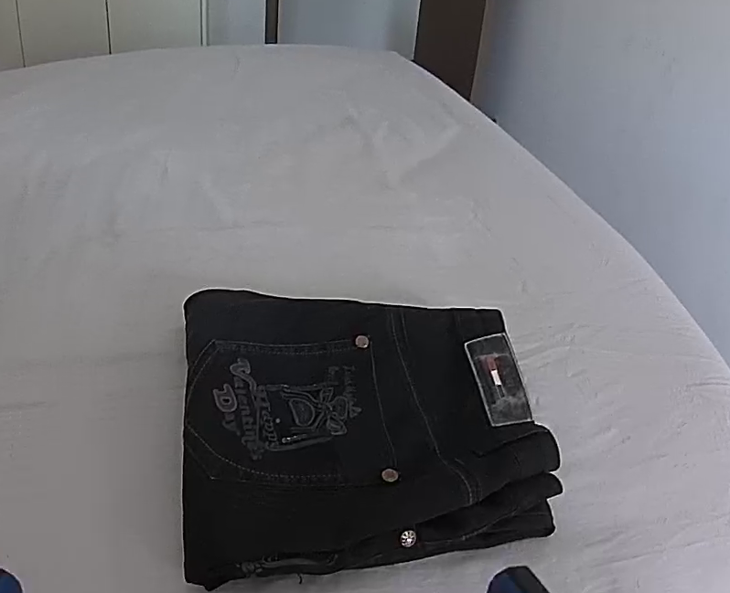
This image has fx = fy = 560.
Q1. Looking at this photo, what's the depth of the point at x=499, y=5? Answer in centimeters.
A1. Its depth is about 228.3 cm.

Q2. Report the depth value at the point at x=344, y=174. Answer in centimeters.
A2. Roughly 80.1 cm.

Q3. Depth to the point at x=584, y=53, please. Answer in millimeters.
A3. Around 1846 mm.

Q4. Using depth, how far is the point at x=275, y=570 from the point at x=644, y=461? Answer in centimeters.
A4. Approximately 33.1 cm.

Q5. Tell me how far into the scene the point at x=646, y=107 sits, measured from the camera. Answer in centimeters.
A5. It's about 160.0 cm away.

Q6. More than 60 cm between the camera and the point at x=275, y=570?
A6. Nope

